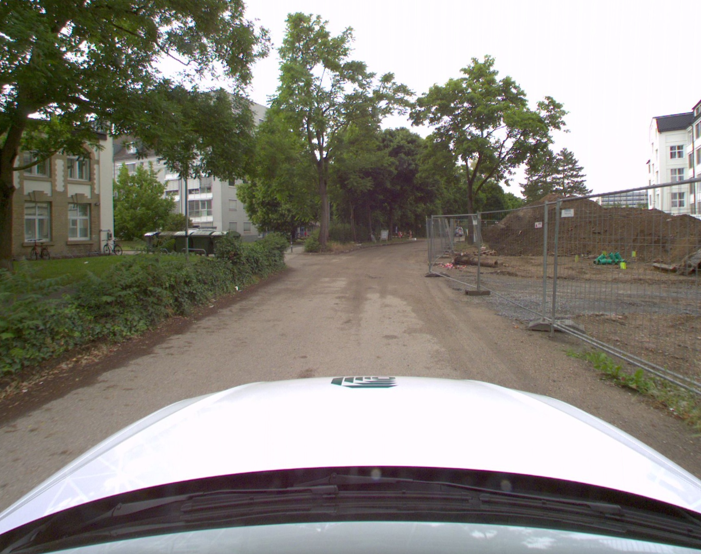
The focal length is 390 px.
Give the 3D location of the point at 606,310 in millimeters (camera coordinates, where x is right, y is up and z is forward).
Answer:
(4337, -551, 6703)

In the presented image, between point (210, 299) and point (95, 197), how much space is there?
21460mm

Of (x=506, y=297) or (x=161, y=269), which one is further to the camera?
(x=506, y=297)

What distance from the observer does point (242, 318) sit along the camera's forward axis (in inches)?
273

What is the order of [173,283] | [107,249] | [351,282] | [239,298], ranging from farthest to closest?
[107,249] → [351,282] → [239,298] → [173,283]

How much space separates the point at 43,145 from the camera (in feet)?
28.0

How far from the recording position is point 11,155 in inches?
410

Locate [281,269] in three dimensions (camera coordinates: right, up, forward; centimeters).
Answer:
(-258, 33, 1483)

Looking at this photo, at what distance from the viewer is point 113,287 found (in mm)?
6018

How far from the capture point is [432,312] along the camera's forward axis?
7.43 m

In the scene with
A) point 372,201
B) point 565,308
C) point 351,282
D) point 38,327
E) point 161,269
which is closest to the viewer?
point 38,327

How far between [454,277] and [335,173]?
17956 millimetres

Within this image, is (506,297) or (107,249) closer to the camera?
(506,297)

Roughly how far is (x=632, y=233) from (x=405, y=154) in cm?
2043

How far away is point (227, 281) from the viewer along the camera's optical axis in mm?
9611

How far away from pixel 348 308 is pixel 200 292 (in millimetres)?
3011

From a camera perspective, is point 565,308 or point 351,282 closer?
point 565,308

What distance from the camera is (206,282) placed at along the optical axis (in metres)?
8.79

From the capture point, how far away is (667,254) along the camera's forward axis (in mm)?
15265

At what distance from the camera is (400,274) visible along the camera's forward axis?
13.2m

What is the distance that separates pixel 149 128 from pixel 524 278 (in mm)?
10289

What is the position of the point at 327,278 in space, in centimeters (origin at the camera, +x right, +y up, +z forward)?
(-71, 0, 1242)

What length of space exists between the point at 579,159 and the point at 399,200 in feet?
185
